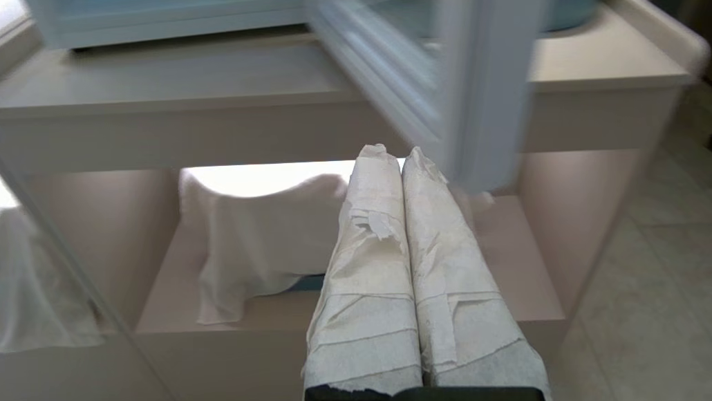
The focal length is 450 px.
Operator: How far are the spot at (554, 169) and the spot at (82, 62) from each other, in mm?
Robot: roughly 790 mm
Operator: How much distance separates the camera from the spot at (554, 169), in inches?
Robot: roughly 33.5 in
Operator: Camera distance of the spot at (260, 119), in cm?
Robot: roughly 52.0 cm
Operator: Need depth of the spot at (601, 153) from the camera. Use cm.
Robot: roughly 66.7 cm
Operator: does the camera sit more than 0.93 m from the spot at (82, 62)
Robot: no
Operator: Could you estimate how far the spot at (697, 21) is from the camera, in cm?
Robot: roughly 209.2 cm
